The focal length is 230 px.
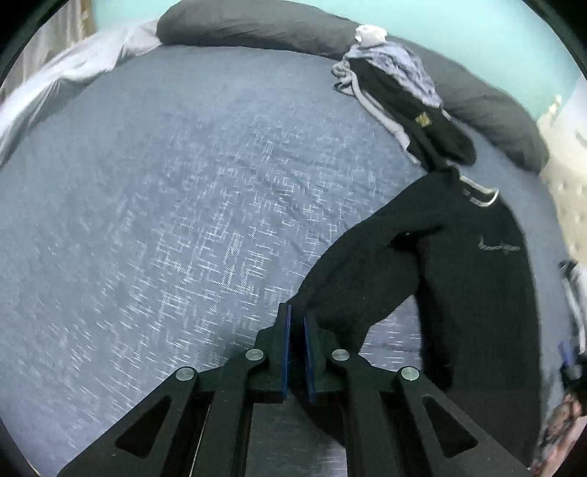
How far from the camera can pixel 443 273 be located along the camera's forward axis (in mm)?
204

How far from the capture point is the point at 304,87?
0.390m

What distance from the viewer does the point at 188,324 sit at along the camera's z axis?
156 mm

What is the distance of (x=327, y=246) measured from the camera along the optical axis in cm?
21.5

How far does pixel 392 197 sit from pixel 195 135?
276mm

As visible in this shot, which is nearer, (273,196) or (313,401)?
(313,401)

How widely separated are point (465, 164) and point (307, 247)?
1.615 feet

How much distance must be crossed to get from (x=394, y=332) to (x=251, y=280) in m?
0.143

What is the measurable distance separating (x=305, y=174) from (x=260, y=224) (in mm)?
90

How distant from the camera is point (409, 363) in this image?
0.180 metres

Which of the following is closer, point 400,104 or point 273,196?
point 273,196

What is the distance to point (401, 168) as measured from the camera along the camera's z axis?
31.0cm

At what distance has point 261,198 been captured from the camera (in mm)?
225

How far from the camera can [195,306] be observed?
0.164 metres

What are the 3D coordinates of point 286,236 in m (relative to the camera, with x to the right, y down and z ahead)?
(-0.008, -0.012, 0.211)

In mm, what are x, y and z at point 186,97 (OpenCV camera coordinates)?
(-198, -275, 308)

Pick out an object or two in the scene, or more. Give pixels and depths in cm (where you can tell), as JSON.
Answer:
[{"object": "long dark grey pillow", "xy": [256, 26]}, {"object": "blue patterned bedspread", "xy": [165, 219], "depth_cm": 19.2}, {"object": "black sweater", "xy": [473, 278], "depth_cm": 22.0}]

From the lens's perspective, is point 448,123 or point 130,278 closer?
point 130,278
